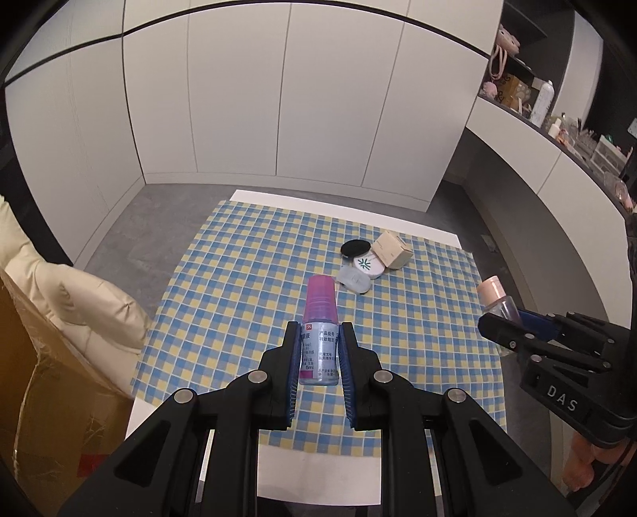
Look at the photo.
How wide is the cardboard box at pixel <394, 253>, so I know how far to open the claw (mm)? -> ~67 mm
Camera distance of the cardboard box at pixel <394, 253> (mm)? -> ~390 mm
